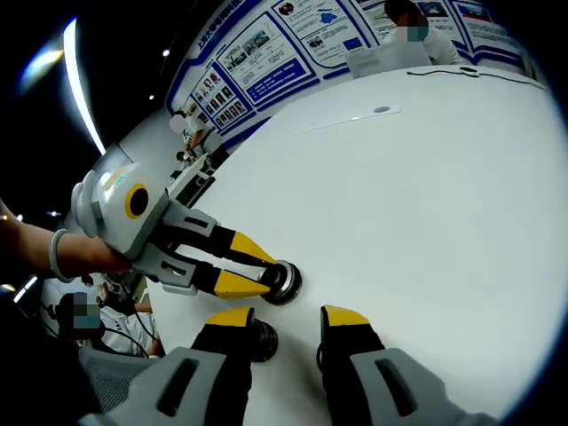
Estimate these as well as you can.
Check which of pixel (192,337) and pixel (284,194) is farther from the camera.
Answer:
pixel (284,194)
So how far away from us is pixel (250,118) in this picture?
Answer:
261.6 cm
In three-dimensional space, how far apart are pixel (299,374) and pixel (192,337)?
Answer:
16.6 cm
